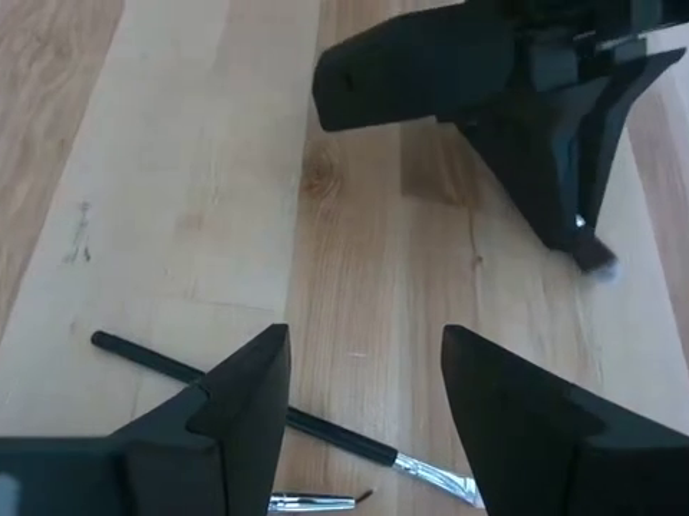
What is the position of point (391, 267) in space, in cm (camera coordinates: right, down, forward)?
(1.8, 0.4, 18.3)

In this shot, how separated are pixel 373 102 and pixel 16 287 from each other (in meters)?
0.129

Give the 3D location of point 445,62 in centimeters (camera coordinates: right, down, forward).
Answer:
(3.0, -5.8, 13.8)

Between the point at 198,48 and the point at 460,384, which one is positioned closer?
the point at 460,384

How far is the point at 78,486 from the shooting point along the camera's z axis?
0.035 m

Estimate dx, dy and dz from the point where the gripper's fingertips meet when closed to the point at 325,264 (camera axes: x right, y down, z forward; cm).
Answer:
(-1.2, -1.6, 6.7)

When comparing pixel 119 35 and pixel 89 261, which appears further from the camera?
pixel 119 35

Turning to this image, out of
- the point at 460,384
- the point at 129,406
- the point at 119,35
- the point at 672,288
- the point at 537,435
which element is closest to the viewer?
the point at 537,435

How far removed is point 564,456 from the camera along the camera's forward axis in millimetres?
62

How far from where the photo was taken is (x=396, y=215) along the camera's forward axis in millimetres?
194

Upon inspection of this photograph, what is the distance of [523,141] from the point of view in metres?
0.188

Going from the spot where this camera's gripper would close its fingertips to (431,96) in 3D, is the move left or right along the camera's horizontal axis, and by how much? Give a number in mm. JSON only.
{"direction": "right", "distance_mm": 21}

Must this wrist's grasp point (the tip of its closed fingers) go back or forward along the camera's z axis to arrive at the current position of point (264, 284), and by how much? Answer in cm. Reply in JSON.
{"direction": "forward", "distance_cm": 5.7}

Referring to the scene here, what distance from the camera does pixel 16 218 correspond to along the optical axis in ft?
0.498

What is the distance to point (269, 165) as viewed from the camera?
0.187 metres

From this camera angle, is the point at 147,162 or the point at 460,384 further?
the point at 147,162

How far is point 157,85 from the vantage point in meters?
0.188

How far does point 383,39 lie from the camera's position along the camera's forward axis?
13.7 centimetres

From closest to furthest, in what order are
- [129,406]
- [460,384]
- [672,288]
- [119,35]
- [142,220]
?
[460,384] → [129,406] → [142,220] → [119,35] → [672,288]

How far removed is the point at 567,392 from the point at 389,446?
0.093 meters

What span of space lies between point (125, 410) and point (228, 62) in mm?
150

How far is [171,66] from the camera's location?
0.637 ft

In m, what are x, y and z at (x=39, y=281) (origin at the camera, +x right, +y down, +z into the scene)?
(-0.100, 0.008, 0.146)

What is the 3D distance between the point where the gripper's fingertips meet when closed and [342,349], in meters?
0.057

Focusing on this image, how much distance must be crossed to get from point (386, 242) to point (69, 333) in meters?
0.117

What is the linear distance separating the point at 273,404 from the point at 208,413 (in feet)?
0.075

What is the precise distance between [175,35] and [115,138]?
61 mm
